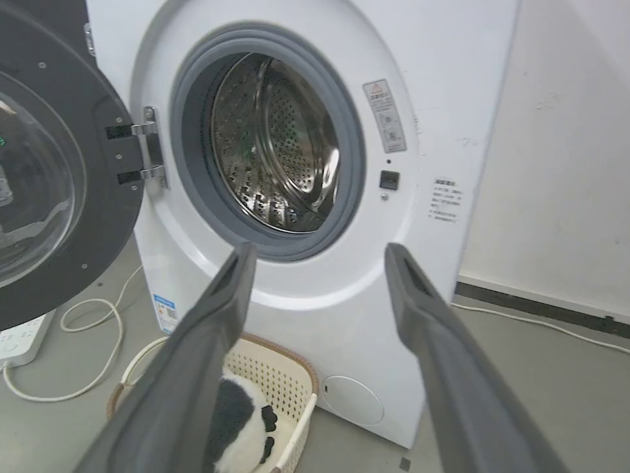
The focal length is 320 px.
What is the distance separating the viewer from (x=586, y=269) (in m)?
0.776

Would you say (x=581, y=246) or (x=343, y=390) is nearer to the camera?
(x=343, y=390)

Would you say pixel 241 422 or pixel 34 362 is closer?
pixel 241 422

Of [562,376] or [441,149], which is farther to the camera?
[562,376]

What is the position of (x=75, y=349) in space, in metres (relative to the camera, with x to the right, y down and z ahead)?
(-0.577, 0.272, 0.757)

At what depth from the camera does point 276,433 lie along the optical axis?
541mm

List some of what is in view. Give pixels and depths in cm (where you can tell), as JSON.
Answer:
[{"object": "looped cable", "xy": [111, 360]}, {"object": "steel drum", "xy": [280, 144]}, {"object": "white power strip", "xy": [18, 342], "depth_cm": 73.8}, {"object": "washing machine door", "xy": [5, 177], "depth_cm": 39.8}]

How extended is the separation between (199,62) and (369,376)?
530mm

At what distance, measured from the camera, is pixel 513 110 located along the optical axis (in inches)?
28.15

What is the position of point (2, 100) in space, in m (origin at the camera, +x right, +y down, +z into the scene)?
(-0.388, -0.168, 0.377)

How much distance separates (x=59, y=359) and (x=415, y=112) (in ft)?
2.972

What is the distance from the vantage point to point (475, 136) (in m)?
0.312

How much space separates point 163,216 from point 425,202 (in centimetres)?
47.3

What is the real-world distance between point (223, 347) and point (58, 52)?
0.530 m

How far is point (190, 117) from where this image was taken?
51.7cm

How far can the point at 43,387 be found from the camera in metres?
0.661

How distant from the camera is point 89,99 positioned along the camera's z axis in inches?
17.71

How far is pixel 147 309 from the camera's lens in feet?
2.933
